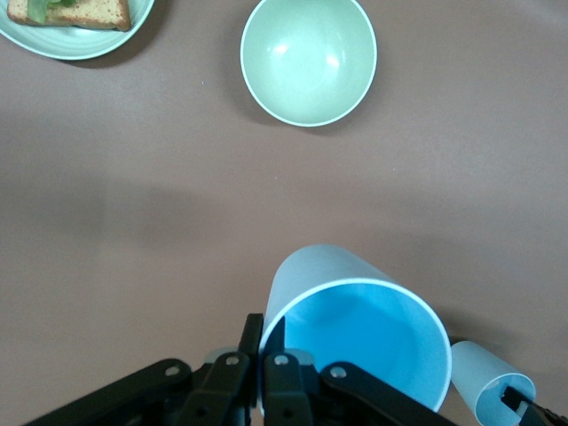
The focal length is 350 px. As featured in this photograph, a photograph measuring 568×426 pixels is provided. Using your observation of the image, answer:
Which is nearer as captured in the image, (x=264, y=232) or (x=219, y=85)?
(x=219, y=85)

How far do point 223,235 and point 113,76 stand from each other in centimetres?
21.7

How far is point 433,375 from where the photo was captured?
141mm

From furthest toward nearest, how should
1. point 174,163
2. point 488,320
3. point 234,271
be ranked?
point 488,320, point 234,271, point 174,163

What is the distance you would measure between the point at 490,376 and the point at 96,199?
1.638 feet

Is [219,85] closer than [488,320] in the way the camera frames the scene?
Yes

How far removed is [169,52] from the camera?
0.377m

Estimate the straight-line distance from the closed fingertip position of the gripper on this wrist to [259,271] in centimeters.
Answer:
27.4

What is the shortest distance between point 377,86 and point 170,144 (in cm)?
24.8

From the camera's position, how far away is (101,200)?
40.8cm

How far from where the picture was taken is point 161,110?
1.278 feet

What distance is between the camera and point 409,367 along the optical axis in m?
0.155

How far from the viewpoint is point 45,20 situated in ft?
1.110

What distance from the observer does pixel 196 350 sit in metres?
0.456

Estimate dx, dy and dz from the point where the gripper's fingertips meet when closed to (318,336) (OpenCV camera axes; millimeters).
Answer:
(29, 9, 41)

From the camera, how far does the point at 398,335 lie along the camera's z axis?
0.169 meters

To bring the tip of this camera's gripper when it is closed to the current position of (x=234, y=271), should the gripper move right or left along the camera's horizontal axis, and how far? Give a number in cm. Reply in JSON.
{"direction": "left", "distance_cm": 5.5}

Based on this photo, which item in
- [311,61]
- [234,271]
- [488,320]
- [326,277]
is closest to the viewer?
[326,277]

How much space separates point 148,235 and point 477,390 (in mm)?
423

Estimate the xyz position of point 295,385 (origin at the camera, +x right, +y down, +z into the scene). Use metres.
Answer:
(0.003, 0.049, 0.100)

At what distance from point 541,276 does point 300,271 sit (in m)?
0.454

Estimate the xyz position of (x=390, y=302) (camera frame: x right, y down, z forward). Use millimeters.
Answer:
(55, 46, 183)

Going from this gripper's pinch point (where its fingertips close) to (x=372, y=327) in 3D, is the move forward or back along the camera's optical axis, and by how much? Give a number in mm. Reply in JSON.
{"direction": "forward", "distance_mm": 26}

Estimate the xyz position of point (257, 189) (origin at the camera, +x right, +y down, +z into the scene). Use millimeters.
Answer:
(-35, -33, 414)

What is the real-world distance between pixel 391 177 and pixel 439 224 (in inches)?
3.51

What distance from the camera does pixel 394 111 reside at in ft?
1.319

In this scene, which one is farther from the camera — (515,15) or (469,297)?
(469,297)
